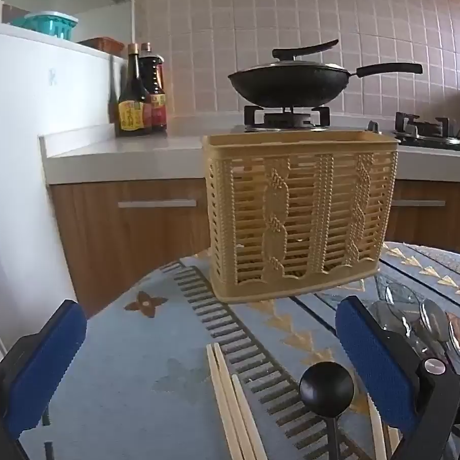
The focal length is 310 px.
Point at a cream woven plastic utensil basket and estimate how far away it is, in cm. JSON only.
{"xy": [300, 206], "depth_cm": 25.6}
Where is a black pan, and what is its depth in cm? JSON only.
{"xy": [285, 82], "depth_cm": 63.0}
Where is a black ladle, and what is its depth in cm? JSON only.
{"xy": [325, 384], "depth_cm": 16.7}
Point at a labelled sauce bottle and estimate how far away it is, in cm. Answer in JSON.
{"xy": [133, 103], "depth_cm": 79.3}
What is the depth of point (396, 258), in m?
0.327
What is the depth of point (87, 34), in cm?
94.7
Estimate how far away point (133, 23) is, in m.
0.938
